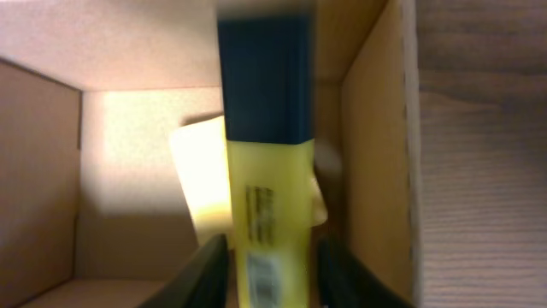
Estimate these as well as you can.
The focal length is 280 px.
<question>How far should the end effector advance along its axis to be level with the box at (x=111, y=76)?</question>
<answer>9.7 centimeters.</answer>
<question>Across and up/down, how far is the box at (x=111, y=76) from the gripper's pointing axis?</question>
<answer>Left: 9.7 centimeters, up: 4.4 centimeters.</answer>
